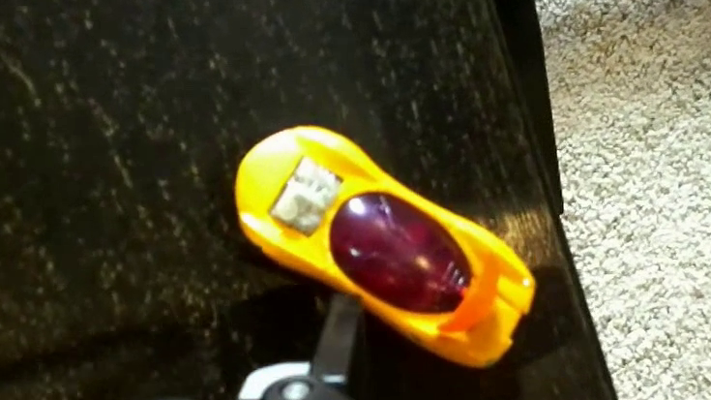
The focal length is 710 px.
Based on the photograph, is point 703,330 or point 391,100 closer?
point 391,100

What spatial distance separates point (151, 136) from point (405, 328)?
0.071 metres

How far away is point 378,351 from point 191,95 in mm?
75

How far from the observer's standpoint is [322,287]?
0.172 metres

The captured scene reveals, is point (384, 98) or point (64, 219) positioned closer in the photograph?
point (64, 219)

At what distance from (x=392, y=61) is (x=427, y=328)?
0.067 meters

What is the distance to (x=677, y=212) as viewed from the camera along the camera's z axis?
27.20 inches

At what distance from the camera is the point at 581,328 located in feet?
0.625

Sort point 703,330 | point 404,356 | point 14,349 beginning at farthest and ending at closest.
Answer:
point 703,330
point 404,356
point 14,349

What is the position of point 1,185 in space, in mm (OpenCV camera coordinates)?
(-72, -3, 153)

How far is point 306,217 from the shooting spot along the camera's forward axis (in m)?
0.159

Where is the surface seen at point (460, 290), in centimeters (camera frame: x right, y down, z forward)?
(2.4, 2.1, 16.0)

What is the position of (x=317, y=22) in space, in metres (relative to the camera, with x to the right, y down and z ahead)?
(-0.009, -0.042, 0.173)

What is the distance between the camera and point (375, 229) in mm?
160

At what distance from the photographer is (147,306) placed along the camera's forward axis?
161mm

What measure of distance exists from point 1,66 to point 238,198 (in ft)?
0.176

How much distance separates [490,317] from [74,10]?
0.370ft

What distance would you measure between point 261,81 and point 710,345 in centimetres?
68.0

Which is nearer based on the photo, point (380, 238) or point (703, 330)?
point (380, 238)

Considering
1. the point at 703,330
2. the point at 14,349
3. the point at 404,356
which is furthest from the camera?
the point at 703,330

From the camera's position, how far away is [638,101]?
681 millimetres

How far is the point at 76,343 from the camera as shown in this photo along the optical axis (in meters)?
0.157

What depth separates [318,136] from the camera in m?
0.163
